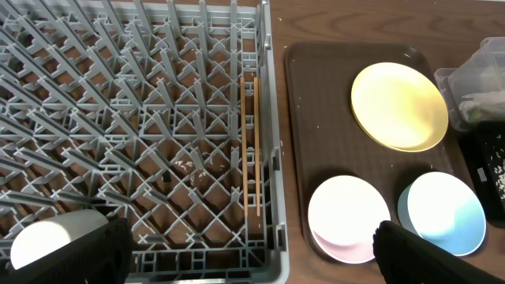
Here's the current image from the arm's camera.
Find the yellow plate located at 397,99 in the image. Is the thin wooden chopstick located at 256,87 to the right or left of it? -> left
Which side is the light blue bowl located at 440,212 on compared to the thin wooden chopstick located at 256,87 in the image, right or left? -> right
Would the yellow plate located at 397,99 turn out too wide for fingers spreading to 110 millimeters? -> yes
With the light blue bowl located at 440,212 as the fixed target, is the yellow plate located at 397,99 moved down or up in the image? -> down
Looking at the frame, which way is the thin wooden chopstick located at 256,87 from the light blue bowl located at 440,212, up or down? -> up
